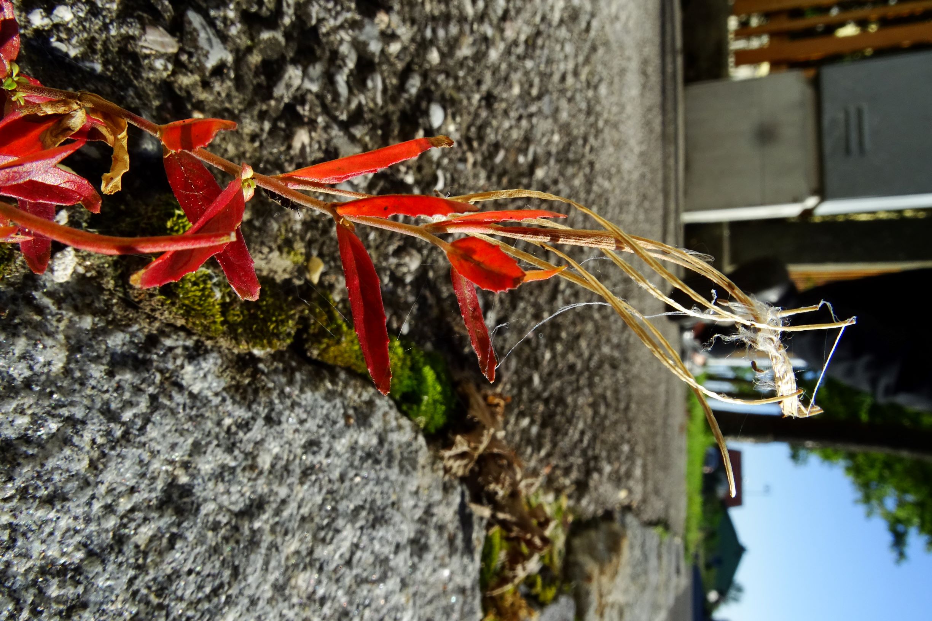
Question: the grey metal panel at (750, 142) how wide
Use metres. Tell me briefly.
Answer: Just about 0.84 m.

